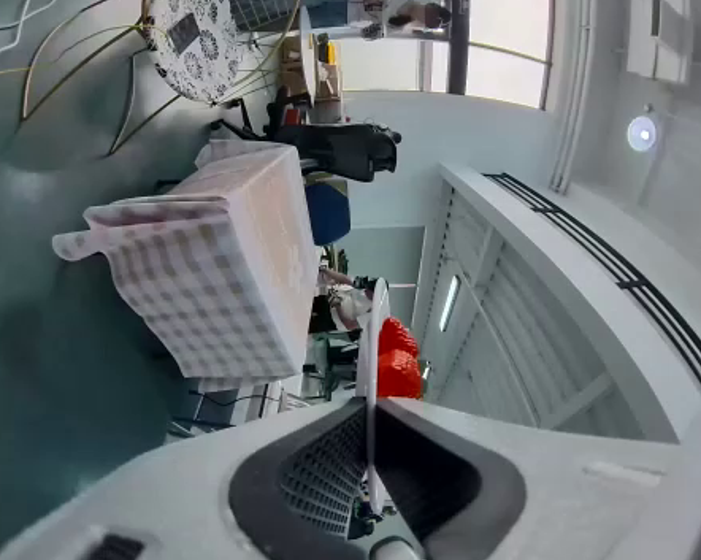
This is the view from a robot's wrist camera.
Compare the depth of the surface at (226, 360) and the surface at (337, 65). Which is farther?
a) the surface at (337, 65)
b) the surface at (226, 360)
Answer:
a
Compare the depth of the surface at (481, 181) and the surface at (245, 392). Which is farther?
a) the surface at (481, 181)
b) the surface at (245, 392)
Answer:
a
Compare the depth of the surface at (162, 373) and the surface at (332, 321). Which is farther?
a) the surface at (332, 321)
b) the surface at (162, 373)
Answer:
a
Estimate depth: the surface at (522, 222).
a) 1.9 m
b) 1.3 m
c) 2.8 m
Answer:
a
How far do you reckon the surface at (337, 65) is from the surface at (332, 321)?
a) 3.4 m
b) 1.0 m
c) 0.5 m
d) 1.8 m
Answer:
a
